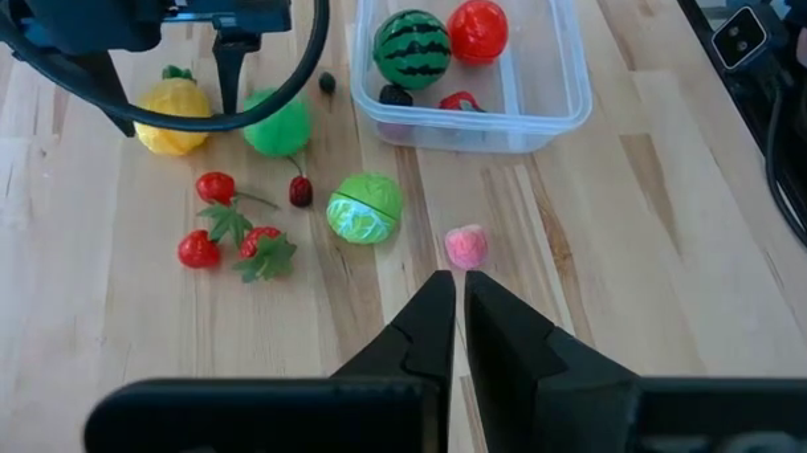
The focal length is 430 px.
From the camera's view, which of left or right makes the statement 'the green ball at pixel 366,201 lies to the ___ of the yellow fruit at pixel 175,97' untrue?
Left

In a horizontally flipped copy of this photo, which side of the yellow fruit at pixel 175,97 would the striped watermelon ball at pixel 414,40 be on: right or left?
Left

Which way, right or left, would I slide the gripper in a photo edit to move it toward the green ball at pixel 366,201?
Left

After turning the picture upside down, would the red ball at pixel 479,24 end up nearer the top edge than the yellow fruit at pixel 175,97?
No

